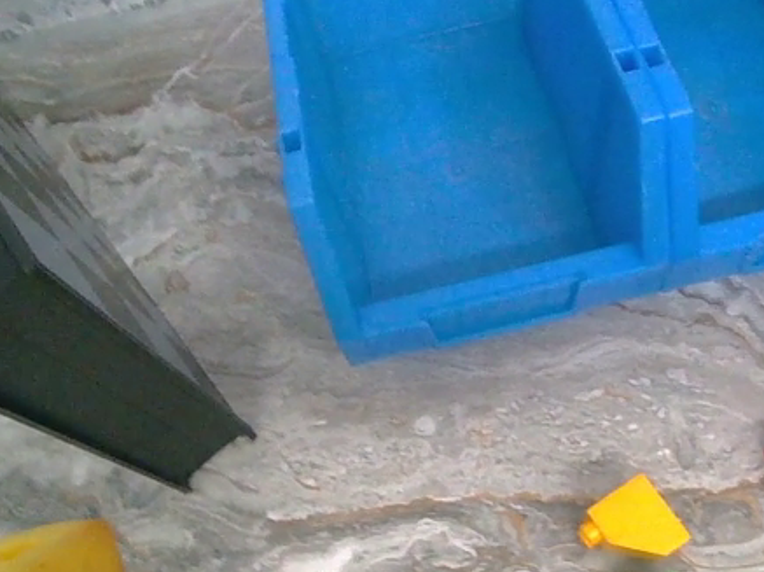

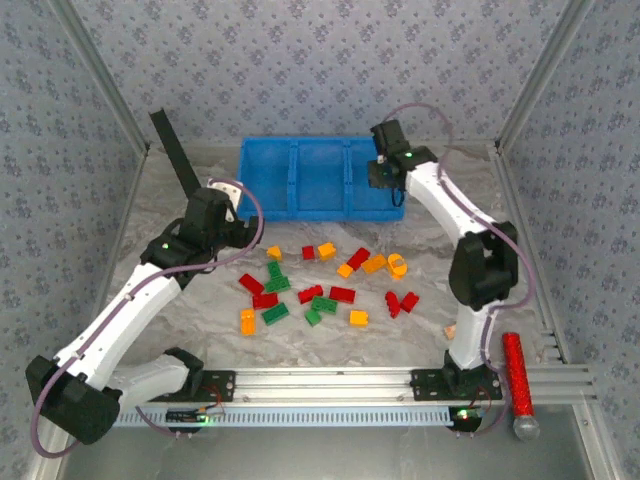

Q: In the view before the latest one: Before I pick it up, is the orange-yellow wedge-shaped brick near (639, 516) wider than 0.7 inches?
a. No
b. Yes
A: b
